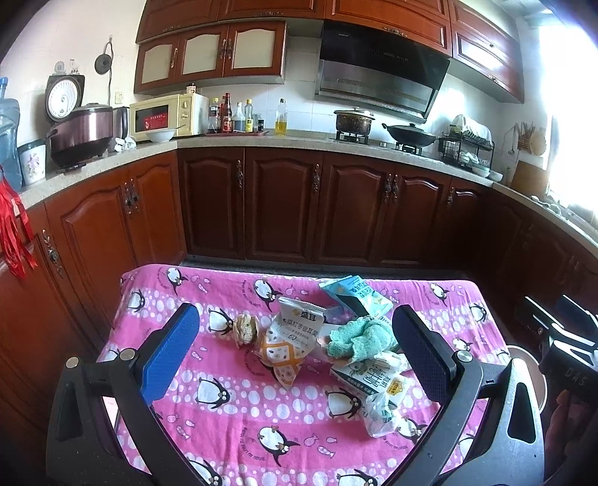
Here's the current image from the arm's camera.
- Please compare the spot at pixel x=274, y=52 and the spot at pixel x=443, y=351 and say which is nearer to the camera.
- The spot at pixel x=443, y=351.
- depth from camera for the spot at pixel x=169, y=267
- I'd say 441 mm.
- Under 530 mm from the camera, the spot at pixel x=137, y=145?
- No
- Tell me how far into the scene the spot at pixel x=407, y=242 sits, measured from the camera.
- Somewhere near 1343 mm.
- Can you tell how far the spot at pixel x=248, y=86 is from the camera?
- It's roughly 1356 mm from the lens.
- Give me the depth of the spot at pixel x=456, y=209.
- That's 1225 mm.
